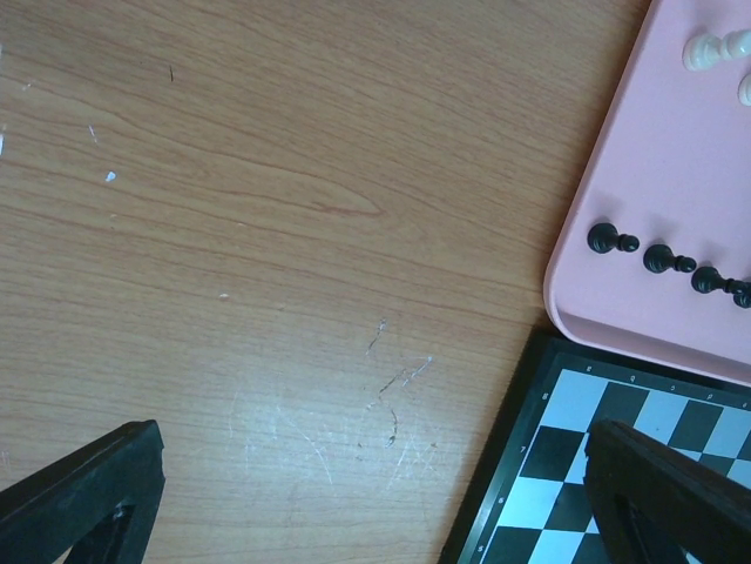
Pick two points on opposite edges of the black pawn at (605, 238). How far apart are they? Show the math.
Real span ~ 2.2 cm
Endpoints: (588, 238), (636, 238)
Span in the image = 636 - 588 = 48 px
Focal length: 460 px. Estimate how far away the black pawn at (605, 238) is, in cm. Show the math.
Distance = focal length * real span / span in the image = 460 * 2.2 / 48 = 21.1 cm
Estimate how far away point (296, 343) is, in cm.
21.0
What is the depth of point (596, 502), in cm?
9.2
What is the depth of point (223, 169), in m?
0.182
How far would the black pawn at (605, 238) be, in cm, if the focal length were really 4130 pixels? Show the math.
Distance = focal length * real span / span in the image = 4130 * 2.2 / 48 = 189.3 cm
